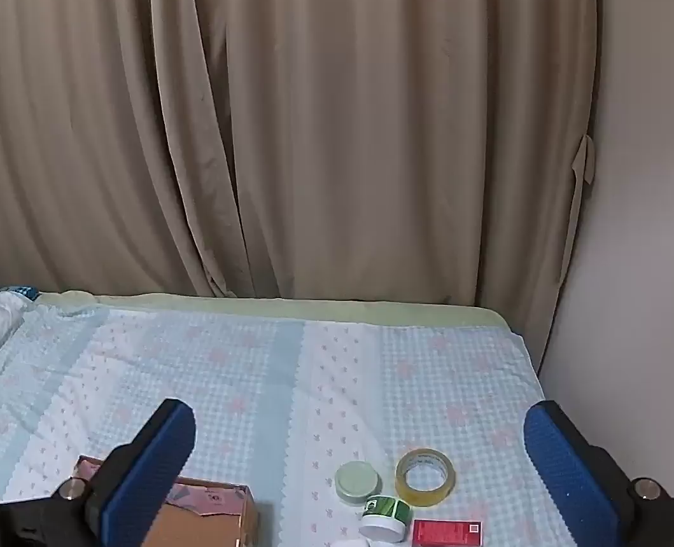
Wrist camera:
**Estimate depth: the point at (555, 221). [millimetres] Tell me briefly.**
The z-distance from the camera to the point at (555, 221) is 878 mm.

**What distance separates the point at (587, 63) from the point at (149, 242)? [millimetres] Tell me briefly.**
Between the point at (587, 63) and the point at (149, 242), the distance is 1260 mm.

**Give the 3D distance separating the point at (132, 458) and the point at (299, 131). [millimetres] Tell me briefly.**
distance from the point at (132, 458) to the point at (299, 131) is roughly 855 mm

